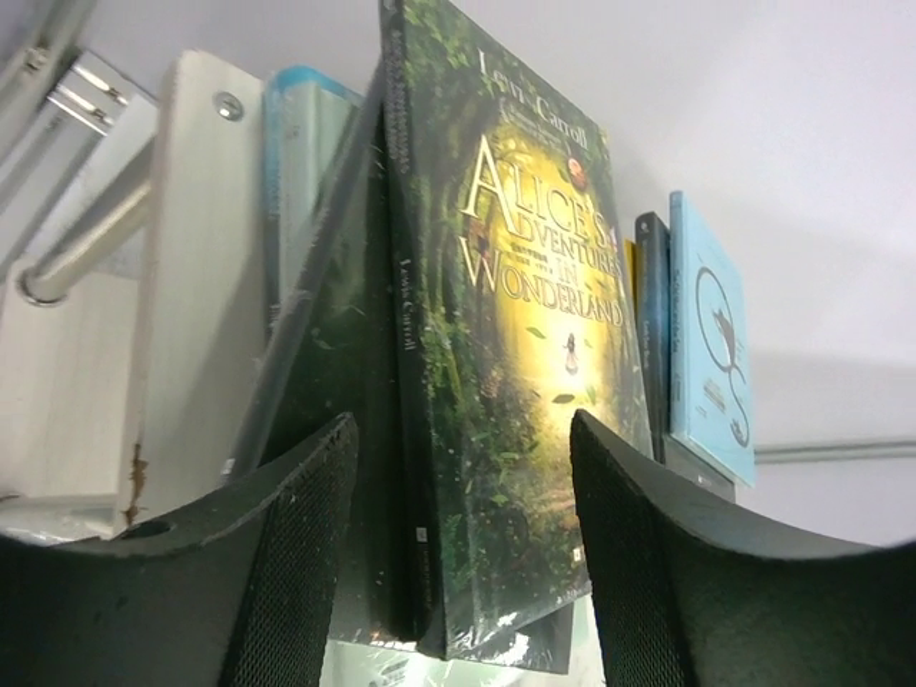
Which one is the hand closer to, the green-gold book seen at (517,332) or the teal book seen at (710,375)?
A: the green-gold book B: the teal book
A

